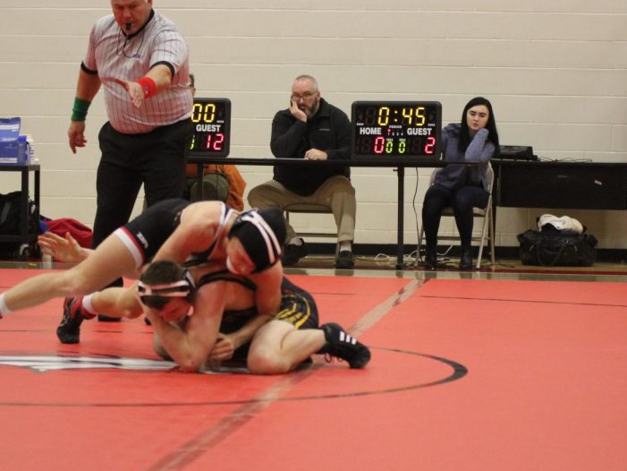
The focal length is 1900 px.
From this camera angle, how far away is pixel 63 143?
18550 millimetres

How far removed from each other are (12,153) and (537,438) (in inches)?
457

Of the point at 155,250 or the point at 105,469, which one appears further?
the point at 155,250

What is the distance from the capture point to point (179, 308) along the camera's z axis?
6.24 m

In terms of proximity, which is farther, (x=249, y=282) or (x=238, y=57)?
(x=238, y=57)

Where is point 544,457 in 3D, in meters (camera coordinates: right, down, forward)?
(0.55, 0.52, 4.51)

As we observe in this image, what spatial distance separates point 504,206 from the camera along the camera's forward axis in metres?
17.2

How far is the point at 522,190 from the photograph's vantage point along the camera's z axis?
17.0m

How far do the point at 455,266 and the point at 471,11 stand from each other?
10.4 ft

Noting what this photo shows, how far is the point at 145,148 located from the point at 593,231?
971 centimetres

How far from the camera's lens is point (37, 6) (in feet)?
60.8

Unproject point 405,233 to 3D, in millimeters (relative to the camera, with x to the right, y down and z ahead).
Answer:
(894, -22, 18470)

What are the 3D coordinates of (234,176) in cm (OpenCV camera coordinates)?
(-66, -49, 1595)

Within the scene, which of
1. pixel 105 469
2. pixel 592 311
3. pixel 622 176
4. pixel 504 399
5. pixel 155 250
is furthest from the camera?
pixel 622 176

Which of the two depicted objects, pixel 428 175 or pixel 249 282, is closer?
pixel 249 282

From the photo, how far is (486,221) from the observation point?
647 inches

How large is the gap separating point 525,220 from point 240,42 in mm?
3225

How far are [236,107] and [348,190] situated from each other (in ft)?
10.1

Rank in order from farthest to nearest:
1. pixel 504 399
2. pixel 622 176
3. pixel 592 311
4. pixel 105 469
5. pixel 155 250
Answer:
1. pixel 622 176
2. pixel 592 311
3. pixel 155 250
4. pixel 504 399
5. pixel 105 469

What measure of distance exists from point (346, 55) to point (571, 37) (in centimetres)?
213

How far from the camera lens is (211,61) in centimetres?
1839

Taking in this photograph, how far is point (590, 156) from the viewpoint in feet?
59.0

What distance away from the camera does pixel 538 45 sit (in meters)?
18.0
